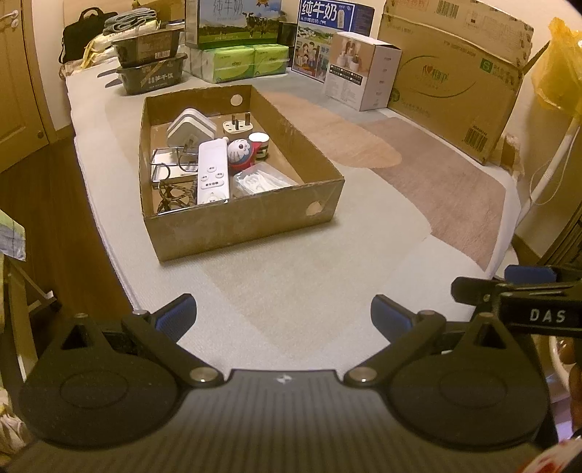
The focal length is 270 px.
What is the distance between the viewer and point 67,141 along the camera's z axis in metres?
1.273

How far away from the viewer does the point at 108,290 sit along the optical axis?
73.4cm

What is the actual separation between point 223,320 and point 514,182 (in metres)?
0.751

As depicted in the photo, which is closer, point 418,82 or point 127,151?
point 127,151

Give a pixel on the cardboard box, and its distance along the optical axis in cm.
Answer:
[240, 222], 27.0 cm

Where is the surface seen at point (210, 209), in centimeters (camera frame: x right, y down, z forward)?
(-6.7, -1.9, 24.3)

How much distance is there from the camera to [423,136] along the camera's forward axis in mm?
570

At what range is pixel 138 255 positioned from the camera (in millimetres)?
268

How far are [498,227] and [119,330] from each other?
537 mm

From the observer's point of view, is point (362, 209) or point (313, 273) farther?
point (362, 209)

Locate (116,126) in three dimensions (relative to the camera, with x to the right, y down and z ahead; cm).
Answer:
(-35.6, -22.2, 46.9)

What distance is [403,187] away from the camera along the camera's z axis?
0.408 meters

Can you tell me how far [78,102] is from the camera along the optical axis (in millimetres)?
589

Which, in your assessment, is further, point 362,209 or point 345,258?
point 362,209

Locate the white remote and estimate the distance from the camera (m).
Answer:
(214, 171), 0.322 m

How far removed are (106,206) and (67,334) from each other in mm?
313

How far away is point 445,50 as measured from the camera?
1.494 ft

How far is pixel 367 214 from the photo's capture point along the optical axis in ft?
1.156

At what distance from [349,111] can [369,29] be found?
302 millimetres
